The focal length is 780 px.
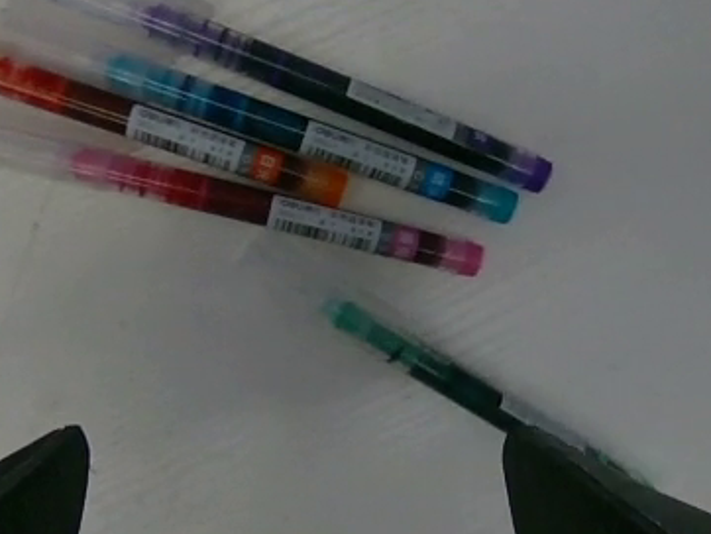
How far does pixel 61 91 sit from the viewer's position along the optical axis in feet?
0.639

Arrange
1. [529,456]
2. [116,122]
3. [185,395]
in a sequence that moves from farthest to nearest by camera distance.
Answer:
[185,395], [116,122], [529,456]

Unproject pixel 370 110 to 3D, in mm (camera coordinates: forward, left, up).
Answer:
(200, -3, 39)

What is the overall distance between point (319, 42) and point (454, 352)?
9.3cm

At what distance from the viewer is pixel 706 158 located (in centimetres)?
22.1

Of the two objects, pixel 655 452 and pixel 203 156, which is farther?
pixel 655 452

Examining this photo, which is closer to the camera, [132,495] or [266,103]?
[266,103]

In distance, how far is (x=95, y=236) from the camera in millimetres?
207

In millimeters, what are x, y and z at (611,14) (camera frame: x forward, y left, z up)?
(211, -67, 66)

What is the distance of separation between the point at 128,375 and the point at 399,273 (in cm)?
8.2

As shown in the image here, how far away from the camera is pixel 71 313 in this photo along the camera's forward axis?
21.0 cm

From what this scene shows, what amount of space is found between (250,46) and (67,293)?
0.083 metres

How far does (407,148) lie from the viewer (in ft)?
0.687

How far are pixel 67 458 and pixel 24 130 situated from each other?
10.5cm

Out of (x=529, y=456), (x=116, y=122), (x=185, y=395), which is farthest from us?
(x=185, y=395)

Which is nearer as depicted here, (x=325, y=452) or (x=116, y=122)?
(x=116, y=122)

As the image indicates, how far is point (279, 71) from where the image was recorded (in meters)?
0.198

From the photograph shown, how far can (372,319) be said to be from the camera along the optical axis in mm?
216

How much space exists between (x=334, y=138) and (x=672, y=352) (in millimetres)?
118

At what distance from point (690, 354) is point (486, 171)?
0.084 meters

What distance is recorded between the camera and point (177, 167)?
20.2 cm

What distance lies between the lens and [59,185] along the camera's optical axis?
0.670 feet

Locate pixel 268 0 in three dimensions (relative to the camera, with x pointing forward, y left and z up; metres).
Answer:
(0.201, 0.023, 0.068)
